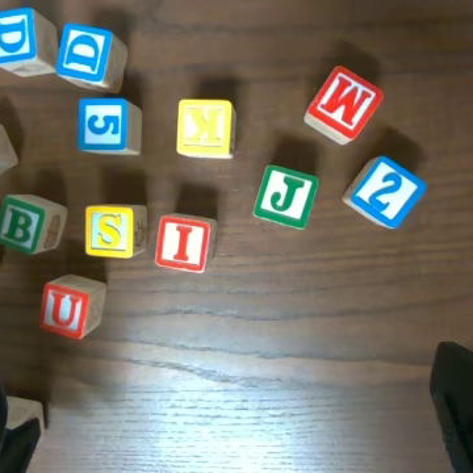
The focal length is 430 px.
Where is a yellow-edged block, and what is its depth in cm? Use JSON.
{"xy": [205, 116], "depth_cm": 24.0}
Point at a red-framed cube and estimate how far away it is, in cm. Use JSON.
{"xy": [348, 97], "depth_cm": 22.6}
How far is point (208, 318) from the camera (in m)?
0.283
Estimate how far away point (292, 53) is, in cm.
25.8
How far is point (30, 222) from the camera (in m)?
0.264
